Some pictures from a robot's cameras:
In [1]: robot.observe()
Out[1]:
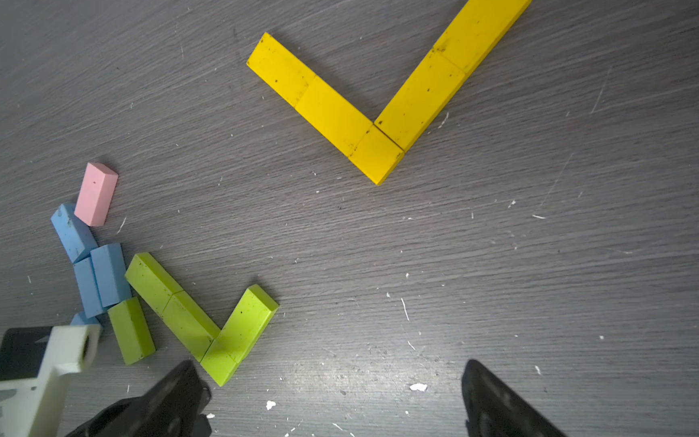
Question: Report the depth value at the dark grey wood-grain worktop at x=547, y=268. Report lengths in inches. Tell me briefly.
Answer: Approximately 7.4 in.

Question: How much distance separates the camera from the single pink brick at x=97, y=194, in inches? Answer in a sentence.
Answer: The depth is 11.2 in.

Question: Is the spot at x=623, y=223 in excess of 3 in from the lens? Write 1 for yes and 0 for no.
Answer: 1

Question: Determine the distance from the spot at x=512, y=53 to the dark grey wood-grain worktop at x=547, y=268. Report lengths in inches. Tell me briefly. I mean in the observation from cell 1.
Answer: 5.4 in or so.

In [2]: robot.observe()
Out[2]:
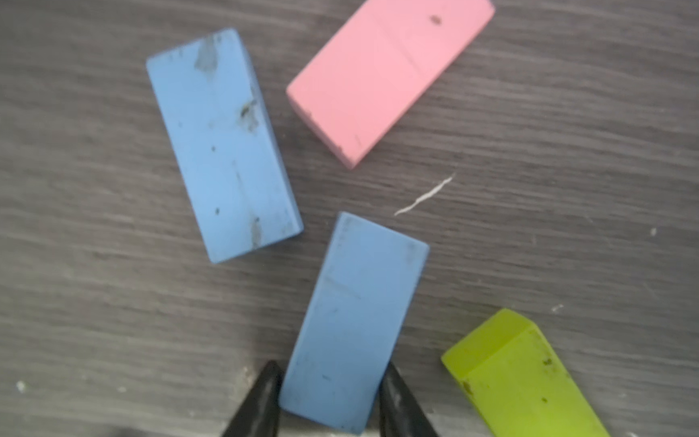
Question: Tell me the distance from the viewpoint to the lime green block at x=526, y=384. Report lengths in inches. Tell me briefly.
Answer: 3.3 in from the camera.

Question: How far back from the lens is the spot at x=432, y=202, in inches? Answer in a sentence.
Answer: It's about 3.8 in away.

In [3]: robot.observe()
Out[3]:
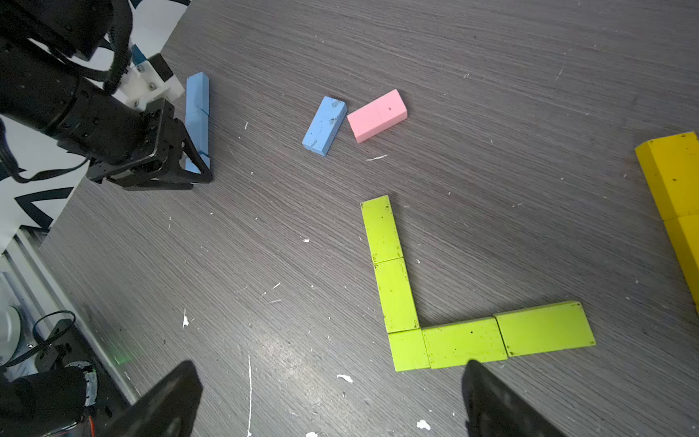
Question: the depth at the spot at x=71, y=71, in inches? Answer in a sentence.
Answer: That's 8.0 in.

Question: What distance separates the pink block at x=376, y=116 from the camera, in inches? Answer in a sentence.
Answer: Its depth is about 11.7 in.

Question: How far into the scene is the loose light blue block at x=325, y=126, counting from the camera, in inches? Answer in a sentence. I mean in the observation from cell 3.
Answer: The loose light blue block at x=325, y=126 sits about 12.3 in away.

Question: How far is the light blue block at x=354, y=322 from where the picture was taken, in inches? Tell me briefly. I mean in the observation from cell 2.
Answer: Somewhere near 3.2 in.

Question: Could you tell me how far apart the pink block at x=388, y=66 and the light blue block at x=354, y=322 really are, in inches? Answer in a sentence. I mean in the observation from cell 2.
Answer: They're about 2.8 in apart.

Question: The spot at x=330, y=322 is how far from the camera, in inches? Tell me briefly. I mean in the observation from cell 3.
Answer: Somewhere near 11.0 in.

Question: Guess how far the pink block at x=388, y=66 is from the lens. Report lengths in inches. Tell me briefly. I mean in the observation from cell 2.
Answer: 3.1 in or so.

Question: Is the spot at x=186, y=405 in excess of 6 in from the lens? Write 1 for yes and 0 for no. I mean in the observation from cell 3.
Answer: 0

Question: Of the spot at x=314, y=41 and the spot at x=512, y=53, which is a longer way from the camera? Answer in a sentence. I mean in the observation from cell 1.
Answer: The spot at x=314, y=41 is deeper.

